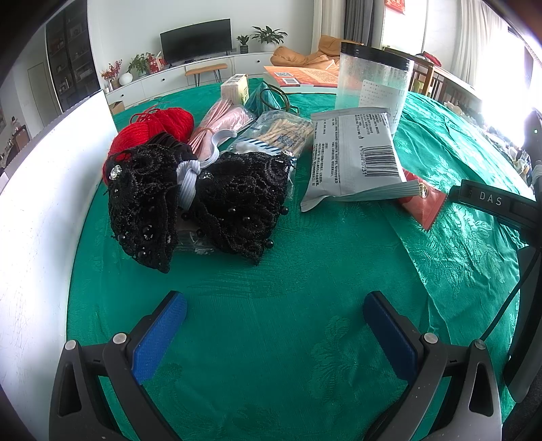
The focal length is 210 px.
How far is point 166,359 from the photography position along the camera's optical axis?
3.70 inches

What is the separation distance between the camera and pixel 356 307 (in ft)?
0.38

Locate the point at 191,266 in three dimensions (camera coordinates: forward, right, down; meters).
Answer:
(0.131, -0.055, 0.022)

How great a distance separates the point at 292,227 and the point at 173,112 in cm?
16.8

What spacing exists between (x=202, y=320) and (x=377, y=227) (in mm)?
140

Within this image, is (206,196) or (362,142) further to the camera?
(362,142)

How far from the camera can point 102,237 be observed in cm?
14.4

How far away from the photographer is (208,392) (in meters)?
0.09

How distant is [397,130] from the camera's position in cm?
25.5

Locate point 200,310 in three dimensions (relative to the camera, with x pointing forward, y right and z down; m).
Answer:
(0.114, -0.044, 0.047)

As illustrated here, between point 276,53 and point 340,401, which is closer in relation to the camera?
point 340,401

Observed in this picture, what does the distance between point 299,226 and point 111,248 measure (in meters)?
0.16

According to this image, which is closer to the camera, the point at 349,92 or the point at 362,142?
the point at 362,142

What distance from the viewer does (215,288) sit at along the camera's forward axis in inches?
4.82

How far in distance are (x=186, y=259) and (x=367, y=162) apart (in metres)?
0.14

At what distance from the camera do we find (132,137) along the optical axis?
0.14m

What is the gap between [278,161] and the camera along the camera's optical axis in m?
0.13
